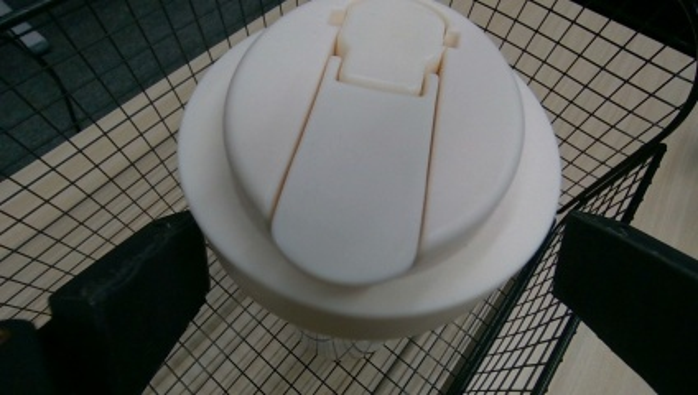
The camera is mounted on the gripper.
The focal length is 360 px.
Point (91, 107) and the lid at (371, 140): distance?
1342 mm
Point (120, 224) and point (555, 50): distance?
426 mm
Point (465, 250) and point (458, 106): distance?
28 mm
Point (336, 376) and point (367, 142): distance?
196 mm
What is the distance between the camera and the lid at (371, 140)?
64 mm
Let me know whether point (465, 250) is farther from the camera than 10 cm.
no
